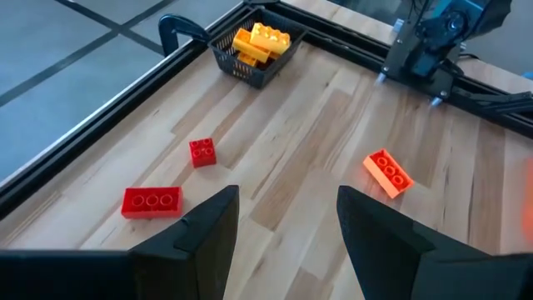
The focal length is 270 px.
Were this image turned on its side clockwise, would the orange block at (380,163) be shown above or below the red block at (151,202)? below
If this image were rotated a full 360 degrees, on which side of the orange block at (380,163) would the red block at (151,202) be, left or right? left
